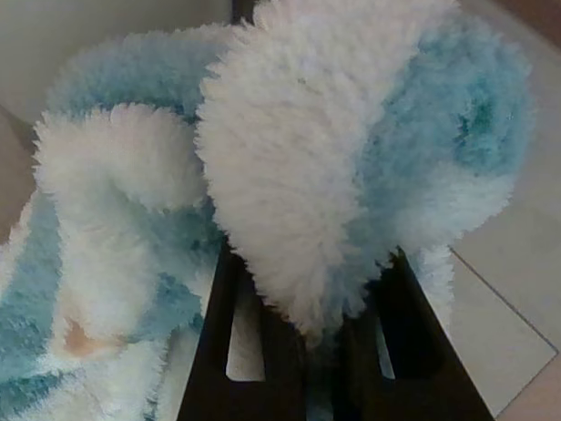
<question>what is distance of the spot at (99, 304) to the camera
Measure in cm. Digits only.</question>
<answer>14.5</answer>
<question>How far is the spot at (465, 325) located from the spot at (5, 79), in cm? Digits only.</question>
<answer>27.2</answer>
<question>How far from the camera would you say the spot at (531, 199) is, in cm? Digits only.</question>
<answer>26.2</answer>
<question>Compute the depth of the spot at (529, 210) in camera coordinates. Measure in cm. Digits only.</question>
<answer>26.7</answer>
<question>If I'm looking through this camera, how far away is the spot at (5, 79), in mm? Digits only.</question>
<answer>281</answer>
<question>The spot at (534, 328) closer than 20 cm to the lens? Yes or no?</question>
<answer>no</answer>
